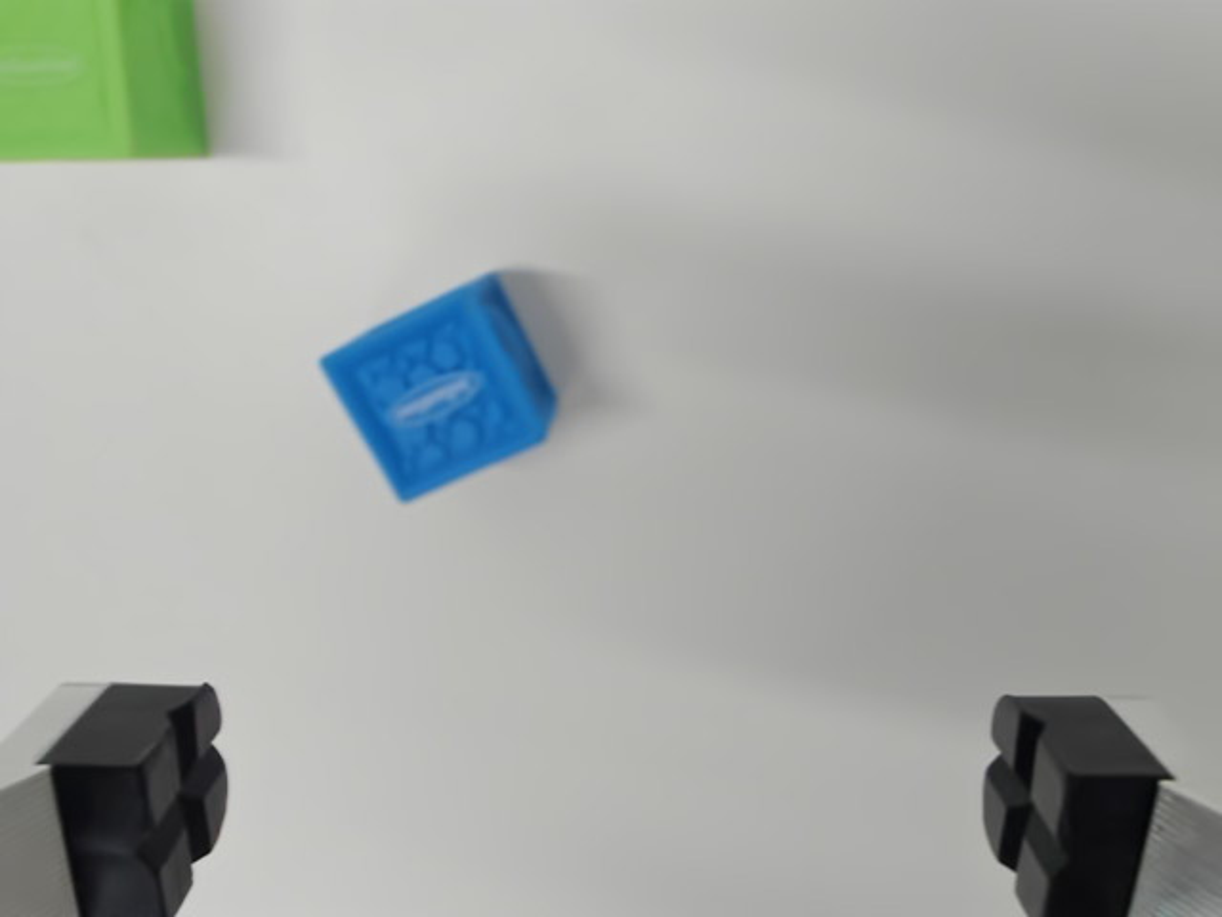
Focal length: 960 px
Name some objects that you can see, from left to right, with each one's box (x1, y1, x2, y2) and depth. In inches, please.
- green block: [0, 0, 208, 160]; 10.9 in
- blue cube: [323, 275, 556, 501]; 12.0 in

